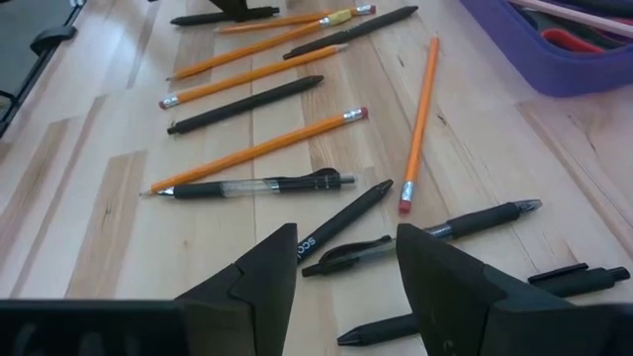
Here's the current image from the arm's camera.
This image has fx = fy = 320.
Question: The pens near (x=342, y=222) within 2.6 in of the fingers' ends? True or false?
Answer: false

